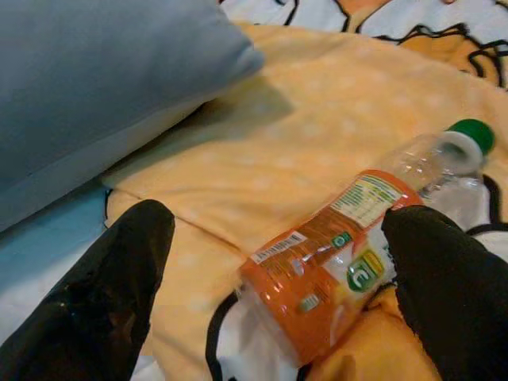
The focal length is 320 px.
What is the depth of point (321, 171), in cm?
20.7
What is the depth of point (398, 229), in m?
0.10
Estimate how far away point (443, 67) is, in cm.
23.9
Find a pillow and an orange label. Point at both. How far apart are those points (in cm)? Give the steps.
Pillow: pixel (99, 75), depth ≈ 17.7 cm
Orange label: pixel (314, 275), depth ≈ 14.1 cm
Gap across the image ≈ 15.1 cm
Depth gap = 17.7 − 14.1 = 3.6 cm
Total distance = √(gap across the image² + depth gap²) = √(15.1² + 3.6²) = 15.5 cm
